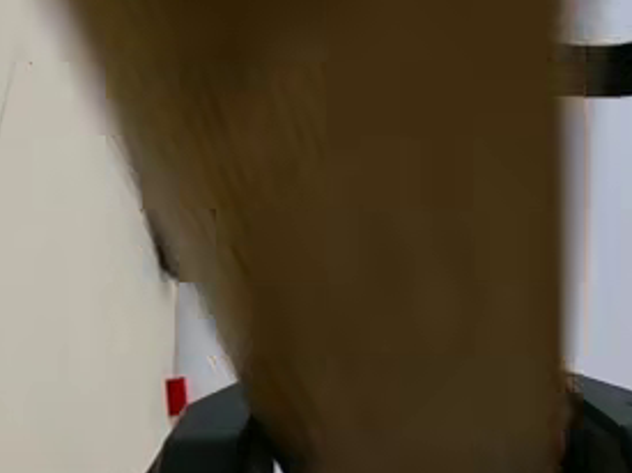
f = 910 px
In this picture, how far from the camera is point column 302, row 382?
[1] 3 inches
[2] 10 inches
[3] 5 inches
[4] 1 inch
[1] 3 inches
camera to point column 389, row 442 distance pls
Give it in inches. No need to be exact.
3 inches
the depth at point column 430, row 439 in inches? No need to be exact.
3 inches
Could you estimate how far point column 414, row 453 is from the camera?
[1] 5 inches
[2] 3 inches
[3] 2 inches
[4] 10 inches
[2] 3 inches
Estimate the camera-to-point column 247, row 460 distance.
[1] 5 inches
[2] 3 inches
[2] 3 inches
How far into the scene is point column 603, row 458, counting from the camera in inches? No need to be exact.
3 inches
